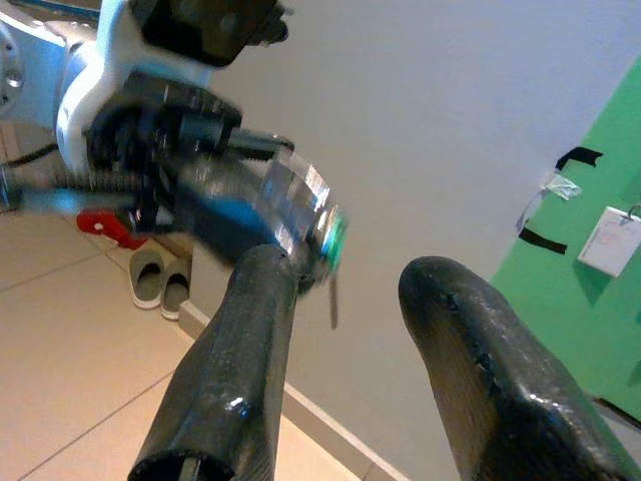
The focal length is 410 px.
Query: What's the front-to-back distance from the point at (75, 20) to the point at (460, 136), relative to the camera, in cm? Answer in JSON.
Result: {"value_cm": 36.3}
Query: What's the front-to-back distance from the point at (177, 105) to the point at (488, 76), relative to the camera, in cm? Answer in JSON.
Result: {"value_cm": 37.4}
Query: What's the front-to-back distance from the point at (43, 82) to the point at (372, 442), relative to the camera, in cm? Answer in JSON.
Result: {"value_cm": 70.6}
